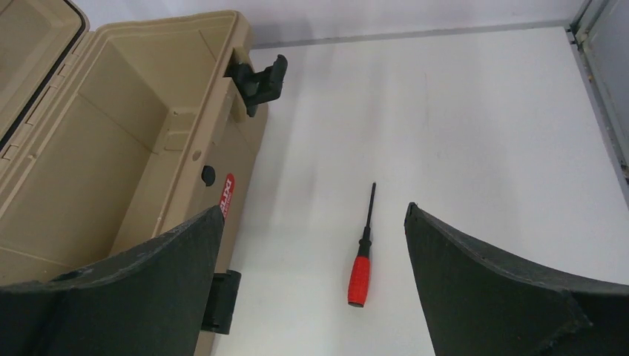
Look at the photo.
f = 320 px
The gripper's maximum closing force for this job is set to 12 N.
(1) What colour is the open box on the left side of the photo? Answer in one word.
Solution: Beige
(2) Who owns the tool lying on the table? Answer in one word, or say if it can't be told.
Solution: Unknown
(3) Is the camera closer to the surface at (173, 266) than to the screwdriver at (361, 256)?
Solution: yep
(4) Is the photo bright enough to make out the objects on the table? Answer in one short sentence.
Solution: Yes, the lighting is good enough to see the objects clearly.
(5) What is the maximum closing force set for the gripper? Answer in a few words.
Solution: 12 N
